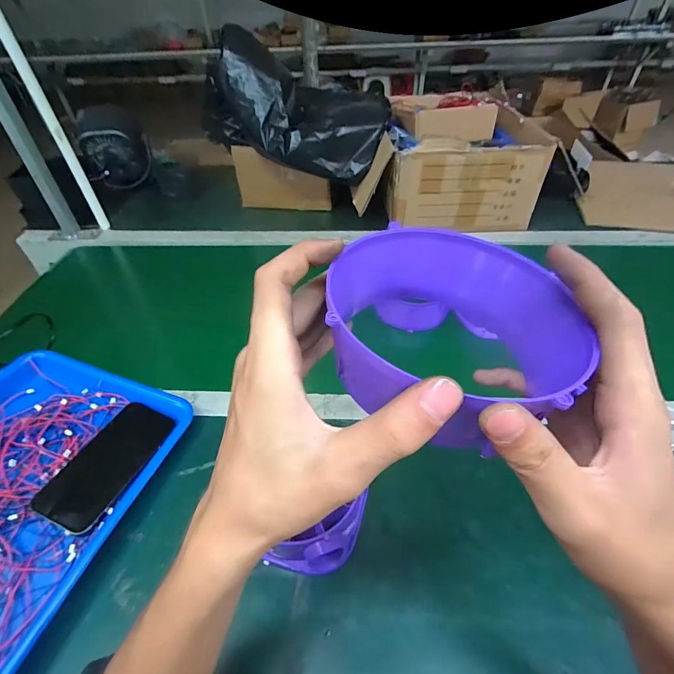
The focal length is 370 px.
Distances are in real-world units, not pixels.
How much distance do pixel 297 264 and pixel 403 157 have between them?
1.974ft

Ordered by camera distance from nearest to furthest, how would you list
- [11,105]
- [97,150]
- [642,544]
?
[642,544], [11,105], [97,150]

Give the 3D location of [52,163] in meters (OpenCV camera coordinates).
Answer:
(-0.561, -0.341, 0.734)

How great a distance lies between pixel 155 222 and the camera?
870mm

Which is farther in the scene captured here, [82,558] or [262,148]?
[262,148]

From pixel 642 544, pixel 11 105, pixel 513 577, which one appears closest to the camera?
pixel 642 544

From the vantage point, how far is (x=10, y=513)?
1.227 ft

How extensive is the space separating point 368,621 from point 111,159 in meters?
1.076

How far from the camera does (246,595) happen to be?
1.139 ft

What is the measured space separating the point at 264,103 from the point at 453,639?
81.1 centimetres

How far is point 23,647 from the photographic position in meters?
0.301

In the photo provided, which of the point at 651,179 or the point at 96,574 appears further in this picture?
the point at 651,179

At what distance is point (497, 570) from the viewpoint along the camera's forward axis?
1.122 ft

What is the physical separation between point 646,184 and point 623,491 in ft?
3.470

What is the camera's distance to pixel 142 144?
94.6 cm

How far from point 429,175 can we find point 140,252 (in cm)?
70.5

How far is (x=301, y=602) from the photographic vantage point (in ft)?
1.117

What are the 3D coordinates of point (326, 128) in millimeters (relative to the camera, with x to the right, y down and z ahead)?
(-20, -391, 699)

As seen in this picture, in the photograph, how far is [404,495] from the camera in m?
0.383

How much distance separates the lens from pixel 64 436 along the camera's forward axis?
43.3 cm

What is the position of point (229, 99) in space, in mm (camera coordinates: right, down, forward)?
(-200, -445, 698)

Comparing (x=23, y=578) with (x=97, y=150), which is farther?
(x=97, y=150)

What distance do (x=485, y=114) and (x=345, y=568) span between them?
85.4 centimetres
